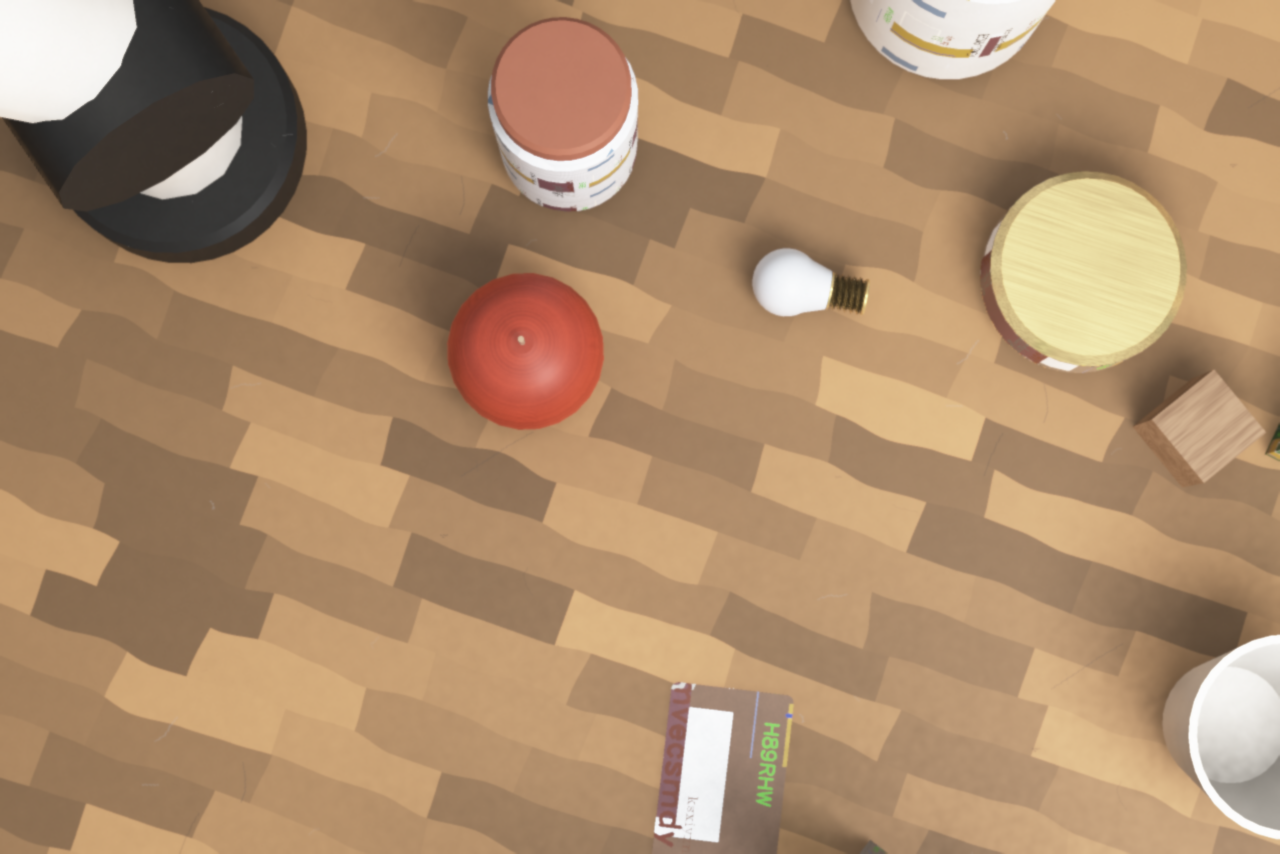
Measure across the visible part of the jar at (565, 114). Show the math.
True size ≈ 6.1 cm
Opposite edges: (490, 114), (637, 114)
Apparent size = 637 - 490 = 147 px
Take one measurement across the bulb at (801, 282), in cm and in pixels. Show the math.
True size ≈ 5.1 cm
Opposite edges: (753, 282), (869, 282)
Apparent size = 869 - 753 = 116 px
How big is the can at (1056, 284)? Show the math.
True size ≈ 8.8 cm
Opposite edges: (990, 317), (1175, 225)
Apparent size = √((1175 - 990)² + (317 - 225)²) = 207 px
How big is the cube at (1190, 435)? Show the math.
True size ≈ 4.2 cm
Opposite edges: (1161, 460), (1237, 398)
Apparent size = √((1237 - 1161)² + (460 - 398)²) = 98 px
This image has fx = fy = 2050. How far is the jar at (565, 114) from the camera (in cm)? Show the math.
Distance from the camera = focal length × true size / apparent size = 2050 × 6.1 / 147 = 85.1 cm
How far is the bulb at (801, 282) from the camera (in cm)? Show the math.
Distance from the camera = focal length × true size / apparent size = 2050 × 5.1 / 116 = 90.1 cm
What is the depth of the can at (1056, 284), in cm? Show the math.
Distance from the camera = focal length × true size / apparent size = 2050 × 8.8 / 207 = 87.1 cm
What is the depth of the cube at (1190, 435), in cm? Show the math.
Distance from the camera = focal length × true size / apparent size = 2050 × 4.2 / 98 = 87.9 cm
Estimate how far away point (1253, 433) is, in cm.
87.5
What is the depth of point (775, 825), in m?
0.893
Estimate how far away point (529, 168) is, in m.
0.839
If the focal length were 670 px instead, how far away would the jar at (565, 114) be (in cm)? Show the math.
Distance from the camera = focal length × true size / apparent size = 670 × 6.1 / 147 = 27.8 cm
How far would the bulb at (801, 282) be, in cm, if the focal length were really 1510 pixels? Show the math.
Distance from the camera = focal length × true size / apparent size = 1510 × 5.1 / 116 = 66.4 cm
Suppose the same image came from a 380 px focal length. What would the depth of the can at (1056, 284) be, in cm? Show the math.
Distance from the camera = focal length × true size / apparent size = 380 × 8.8 / 207 = 16.2 cm
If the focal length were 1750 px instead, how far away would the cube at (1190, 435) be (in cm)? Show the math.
Distance from the camera = focal length × true size / apparent size = 1750 × 4.2 / 98 = 75.0 cm
